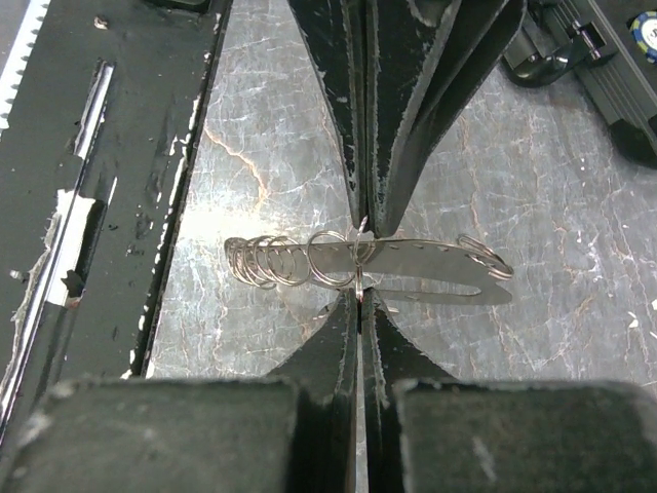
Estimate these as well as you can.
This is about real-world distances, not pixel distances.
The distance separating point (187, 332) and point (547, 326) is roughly 24 centimetres.
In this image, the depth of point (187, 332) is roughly 28 centimetres.
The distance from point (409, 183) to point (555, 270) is 23 centimetres.
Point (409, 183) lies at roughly 13 centimetres from the camera.
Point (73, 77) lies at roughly 32 centimetres from the camera.
